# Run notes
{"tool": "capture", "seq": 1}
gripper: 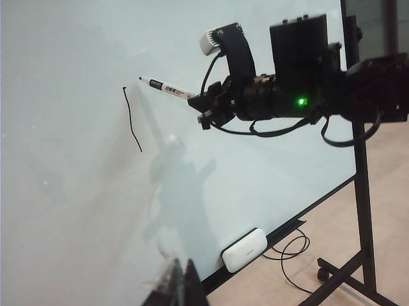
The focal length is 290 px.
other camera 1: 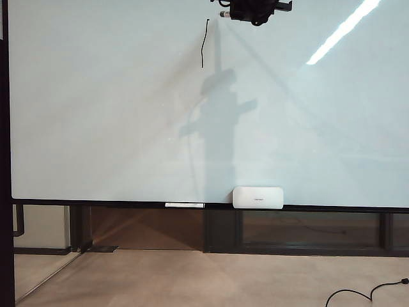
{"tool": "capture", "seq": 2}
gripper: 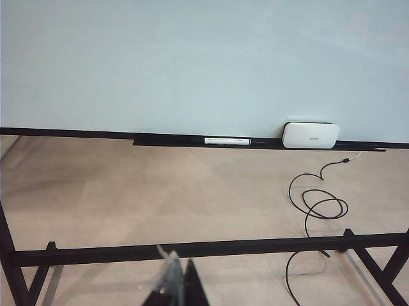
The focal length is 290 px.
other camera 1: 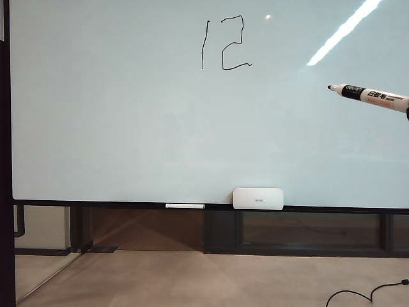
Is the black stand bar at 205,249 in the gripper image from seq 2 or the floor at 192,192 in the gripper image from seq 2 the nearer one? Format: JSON {"answer": "black stand bar"}
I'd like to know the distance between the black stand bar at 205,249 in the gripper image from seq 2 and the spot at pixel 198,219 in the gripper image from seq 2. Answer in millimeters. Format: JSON {"answer_mm": 582}
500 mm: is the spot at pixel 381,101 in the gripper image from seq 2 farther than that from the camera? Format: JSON {"answer": true}
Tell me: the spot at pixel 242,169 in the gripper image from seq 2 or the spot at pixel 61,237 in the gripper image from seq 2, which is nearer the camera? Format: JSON {"answer": "spot at pixel 61,237 in the gripper image from seq 2"}
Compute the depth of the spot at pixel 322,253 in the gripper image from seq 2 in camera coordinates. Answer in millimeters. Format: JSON {"answer_mm": 1305}
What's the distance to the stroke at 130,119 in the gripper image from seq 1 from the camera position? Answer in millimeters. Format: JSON {"answer_mm": 543}
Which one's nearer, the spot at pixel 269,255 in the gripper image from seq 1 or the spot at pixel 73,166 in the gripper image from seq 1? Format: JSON {"answer": "spot at pixel 73,166 in the gripper image from seq 1"}
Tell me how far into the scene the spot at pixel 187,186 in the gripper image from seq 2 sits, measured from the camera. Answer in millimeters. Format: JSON {"answer_mm": 1644}
